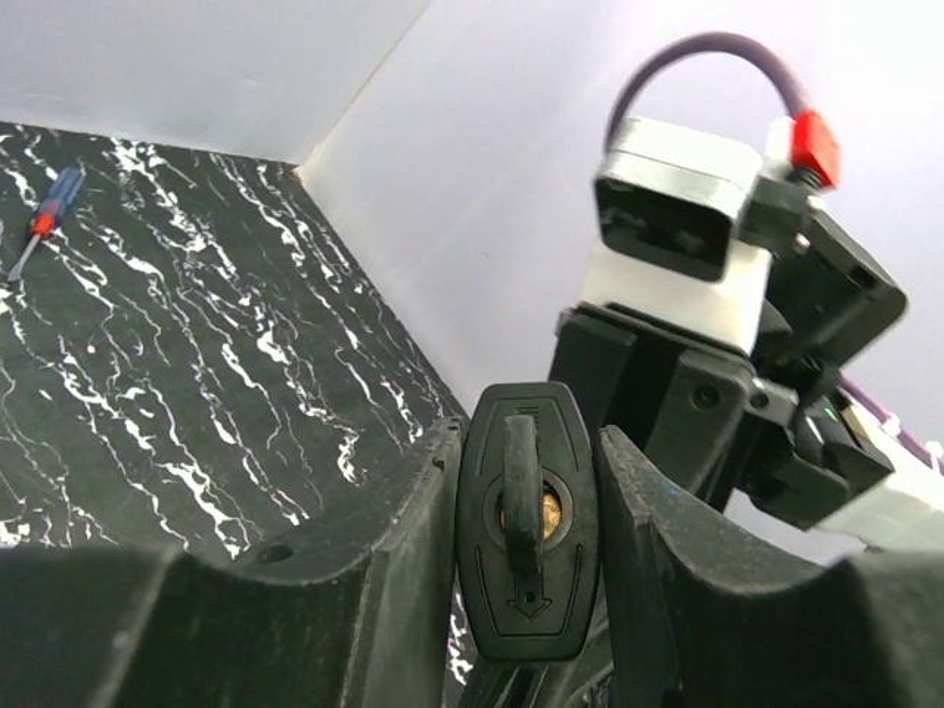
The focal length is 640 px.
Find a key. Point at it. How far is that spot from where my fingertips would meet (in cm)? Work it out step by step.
Where the fingertips would meet: pixel (528, 436), depth ≈ 14.9 cm
Key: pixel (525, 502), depth ≈ 12.0 cm
Ahead = object depth - fingertip depth = 12.0 - 14.9 = -2.9 cm
Right of the fingertips ≈ 0.0 cm
Down from the fingertips ≈ 0.9 cm
Total distance = sqrt(ahead^2 + right^2 + down^2) = sqrt((-2.9)^2 + 0.0^2 + 0.9^2) = 3.0 cm
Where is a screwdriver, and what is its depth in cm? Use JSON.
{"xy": [61, 195], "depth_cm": 56.7}
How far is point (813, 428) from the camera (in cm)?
29.5
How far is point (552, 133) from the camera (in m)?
0.795
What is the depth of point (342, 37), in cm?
78.6
